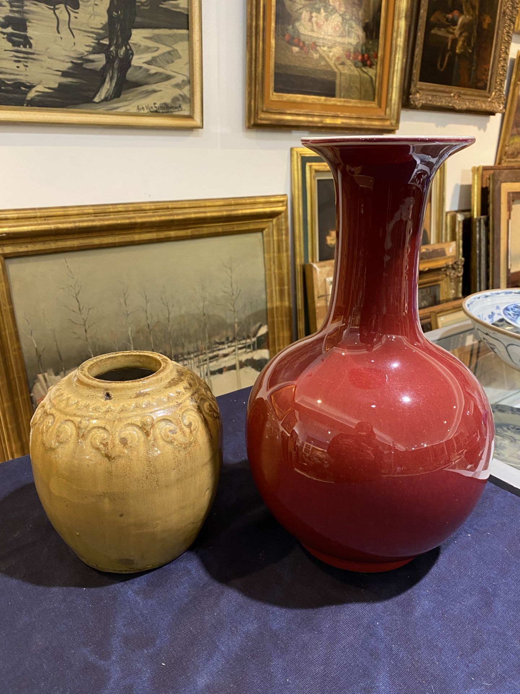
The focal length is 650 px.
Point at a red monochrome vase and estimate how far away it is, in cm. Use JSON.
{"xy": [371, 382], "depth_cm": 56.4}
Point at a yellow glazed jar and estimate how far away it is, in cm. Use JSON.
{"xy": [126, 458], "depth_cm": 56.5}
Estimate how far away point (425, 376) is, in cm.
57.6
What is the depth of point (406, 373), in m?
0.573
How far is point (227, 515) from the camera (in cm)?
71.3
